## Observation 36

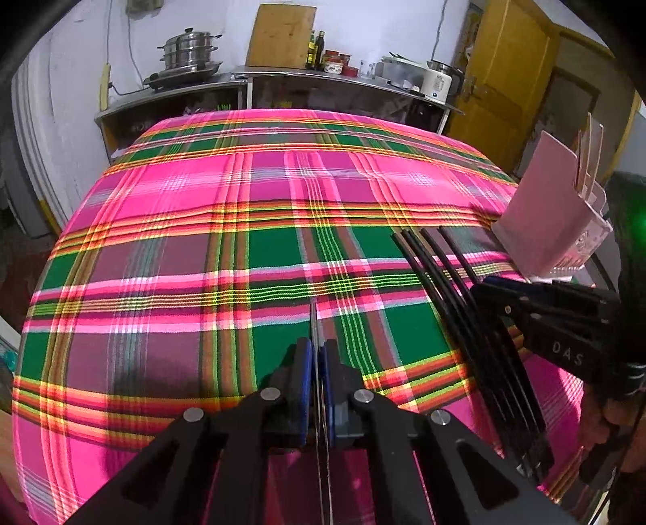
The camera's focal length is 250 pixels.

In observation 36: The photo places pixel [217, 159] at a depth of 23 cm.
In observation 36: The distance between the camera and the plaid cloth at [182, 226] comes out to 16 cm.
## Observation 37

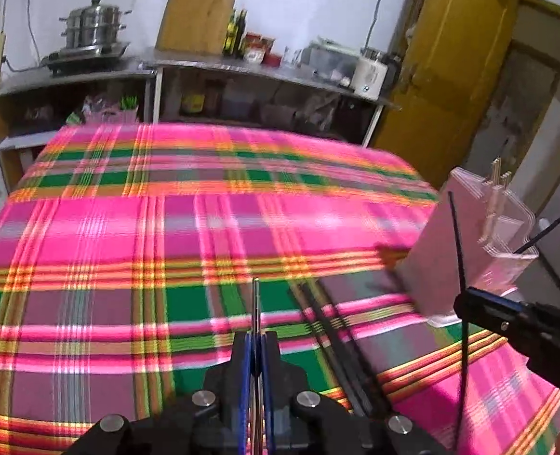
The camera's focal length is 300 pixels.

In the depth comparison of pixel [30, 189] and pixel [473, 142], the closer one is pixel [30, 189].
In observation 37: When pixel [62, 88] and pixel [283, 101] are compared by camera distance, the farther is pixel [283, 101].
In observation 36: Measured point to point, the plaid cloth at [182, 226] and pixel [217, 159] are 11 cm apart.
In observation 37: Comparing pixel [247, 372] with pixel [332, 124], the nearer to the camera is pixel [247, 372].
